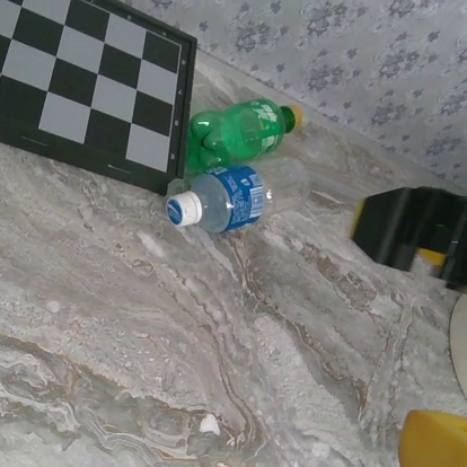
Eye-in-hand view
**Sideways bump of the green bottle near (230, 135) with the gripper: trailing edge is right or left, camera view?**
left

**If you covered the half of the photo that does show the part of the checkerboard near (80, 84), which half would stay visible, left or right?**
right

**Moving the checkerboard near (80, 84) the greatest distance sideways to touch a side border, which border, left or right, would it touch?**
right

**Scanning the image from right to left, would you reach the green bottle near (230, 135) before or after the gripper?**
before

